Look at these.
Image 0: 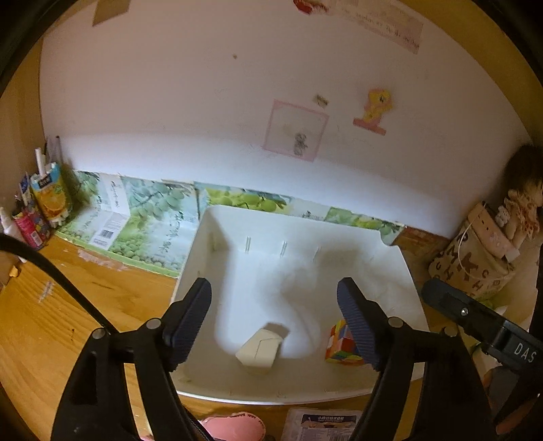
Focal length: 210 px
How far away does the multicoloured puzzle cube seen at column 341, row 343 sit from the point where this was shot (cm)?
roughly 20.6 centimetres
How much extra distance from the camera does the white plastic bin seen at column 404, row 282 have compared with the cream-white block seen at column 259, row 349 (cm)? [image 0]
roughly 5.4 centimetres
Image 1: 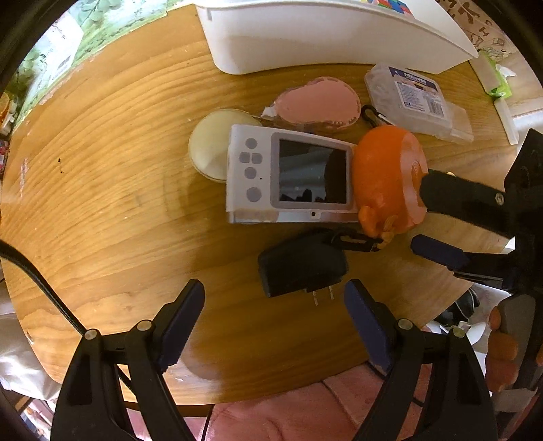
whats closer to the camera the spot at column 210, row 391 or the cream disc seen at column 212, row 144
the cream disc seen at column 212, row 144
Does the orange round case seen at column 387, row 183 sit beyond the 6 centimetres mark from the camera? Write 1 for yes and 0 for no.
1
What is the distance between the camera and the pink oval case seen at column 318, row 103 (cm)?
roughly 13.3 centimetres
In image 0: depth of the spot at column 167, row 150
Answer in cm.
roughly 26.4 centimetres
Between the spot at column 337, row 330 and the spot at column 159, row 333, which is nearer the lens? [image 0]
the spot at column 159, row 333
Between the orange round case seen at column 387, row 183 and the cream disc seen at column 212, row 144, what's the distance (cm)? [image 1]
roughly 11.2 centimetres
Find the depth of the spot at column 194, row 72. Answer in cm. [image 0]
roughly 19.1 centimetres
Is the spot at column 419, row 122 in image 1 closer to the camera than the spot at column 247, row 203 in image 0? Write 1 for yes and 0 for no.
1
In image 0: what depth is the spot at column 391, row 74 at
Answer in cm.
roughly 17.4 centimetres
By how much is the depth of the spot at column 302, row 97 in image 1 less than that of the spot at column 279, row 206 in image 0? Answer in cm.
18.9 centimetres
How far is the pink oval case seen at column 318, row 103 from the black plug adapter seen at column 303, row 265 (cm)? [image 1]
roughly 11.8 centimetres
